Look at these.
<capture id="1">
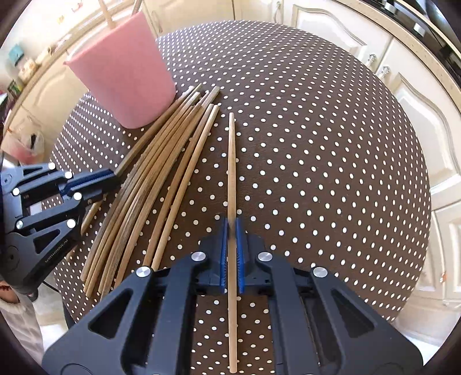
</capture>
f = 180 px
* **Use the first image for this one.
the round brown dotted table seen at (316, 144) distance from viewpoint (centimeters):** 13
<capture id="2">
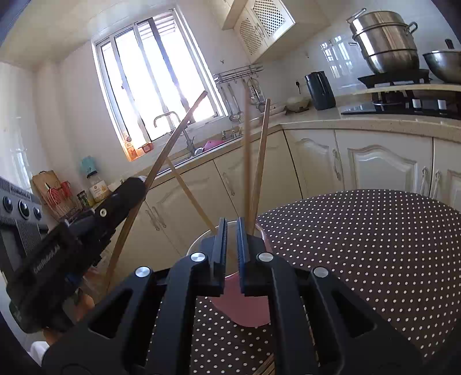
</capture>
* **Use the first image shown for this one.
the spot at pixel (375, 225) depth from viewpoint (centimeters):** 11
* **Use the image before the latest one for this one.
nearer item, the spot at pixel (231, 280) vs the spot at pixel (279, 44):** spot at pixel (231, 280)
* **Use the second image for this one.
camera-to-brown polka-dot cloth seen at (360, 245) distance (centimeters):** 18
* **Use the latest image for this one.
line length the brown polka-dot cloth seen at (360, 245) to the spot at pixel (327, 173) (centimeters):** 63
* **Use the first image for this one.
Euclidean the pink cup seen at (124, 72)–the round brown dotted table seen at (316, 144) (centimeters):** 16
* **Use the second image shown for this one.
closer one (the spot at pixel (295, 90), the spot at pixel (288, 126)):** spot at pixel (288, 126)
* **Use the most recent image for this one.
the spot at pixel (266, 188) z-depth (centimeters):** 100
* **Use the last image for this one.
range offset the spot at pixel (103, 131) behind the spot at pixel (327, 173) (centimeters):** 44
